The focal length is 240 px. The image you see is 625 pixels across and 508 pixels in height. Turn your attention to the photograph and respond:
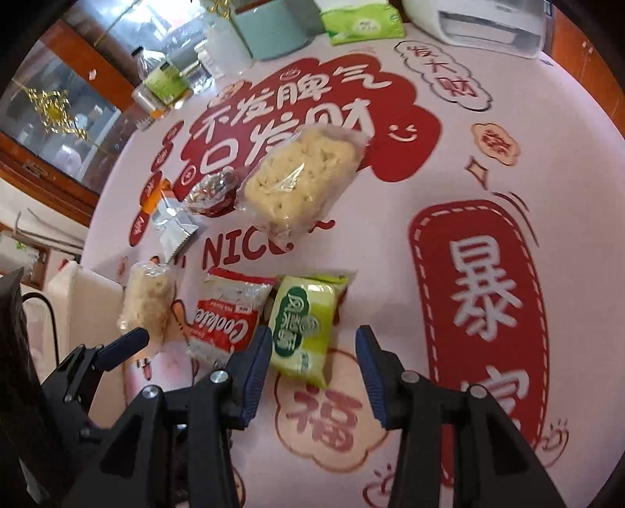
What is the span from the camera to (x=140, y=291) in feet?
0.607

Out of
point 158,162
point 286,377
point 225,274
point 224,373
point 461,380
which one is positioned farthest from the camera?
point 158,162

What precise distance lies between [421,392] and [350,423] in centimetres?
9.2

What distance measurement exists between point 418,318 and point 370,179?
110mm

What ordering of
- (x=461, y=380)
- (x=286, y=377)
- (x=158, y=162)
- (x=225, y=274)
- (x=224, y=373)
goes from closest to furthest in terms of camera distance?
(x=224, y=373), (x=461, y=380), (x=286, y=377), (x=225, y=274), (x=158, y=162)

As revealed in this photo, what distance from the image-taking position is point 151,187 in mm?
289

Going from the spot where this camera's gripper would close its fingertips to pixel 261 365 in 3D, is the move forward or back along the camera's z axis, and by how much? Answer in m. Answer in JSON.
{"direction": "back", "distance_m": 0.035}

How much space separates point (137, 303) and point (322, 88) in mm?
314

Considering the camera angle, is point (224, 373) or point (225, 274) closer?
point (224, 373)

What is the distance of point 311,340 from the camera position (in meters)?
0.138

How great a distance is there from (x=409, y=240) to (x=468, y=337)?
0.076 m

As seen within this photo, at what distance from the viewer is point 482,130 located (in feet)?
0.507

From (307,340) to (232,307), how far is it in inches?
2.43

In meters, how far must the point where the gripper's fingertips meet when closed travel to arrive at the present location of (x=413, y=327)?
0.061

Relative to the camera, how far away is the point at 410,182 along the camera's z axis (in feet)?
0.536

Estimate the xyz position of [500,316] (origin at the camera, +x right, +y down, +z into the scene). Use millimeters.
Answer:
(122, 31, 118)

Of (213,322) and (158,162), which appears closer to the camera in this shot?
(213,322)

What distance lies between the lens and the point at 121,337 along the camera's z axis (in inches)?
5.55

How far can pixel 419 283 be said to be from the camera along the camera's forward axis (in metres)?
0.142

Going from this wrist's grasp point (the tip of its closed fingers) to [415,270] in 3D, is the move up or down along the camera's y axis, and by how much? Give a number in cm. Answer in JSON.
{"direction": "up", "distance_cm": 3.6}

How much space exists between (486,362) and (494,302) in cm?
3.9

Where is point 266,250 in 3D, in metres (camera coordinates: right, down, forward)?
(-0.036, -0.015, 0.185)

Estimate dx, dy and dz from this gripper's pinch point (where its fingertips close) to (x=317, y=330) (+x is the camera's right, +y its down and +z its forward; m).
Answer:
(0.001, 0.000, 0.009)

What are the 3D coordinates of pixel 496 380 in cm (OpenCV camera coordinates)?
(11.7, 7.1, 10.7)

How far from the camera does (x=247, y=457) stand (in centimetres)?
14.0

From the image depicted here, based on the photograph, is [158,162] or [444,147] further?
[158,162]

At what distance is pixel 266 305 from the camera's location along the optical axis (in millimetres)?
162
